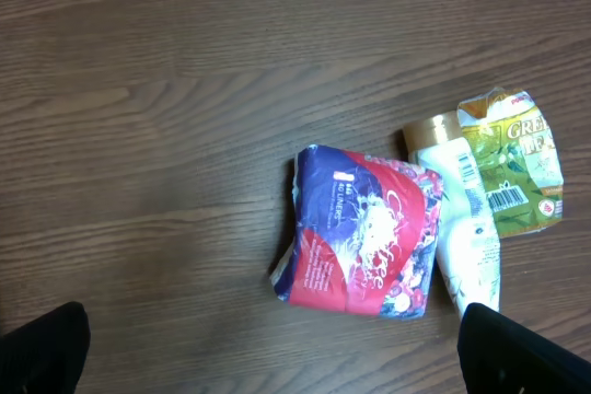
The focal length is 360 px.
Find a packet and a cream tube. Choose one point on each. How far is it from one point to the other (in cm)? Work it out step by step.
Packet: pixel (502, 122), depth: about 31.4 cm
Cream tube: pixel (437, 142), depth: about 31.7 cm
Offset across the image: about 6.1 cm
Depth offset = 31.7 - 31.4 = 0.3 cm
Straight-line distance = sqrt(offset across the image^2 + depth offset^2) = sqrt(6.1^2 + 0.3^2) = 6.1 cm
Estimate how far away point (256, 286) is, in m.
0.33
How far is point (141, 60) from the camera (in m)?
0.34
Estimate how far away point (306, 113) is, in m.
0.35
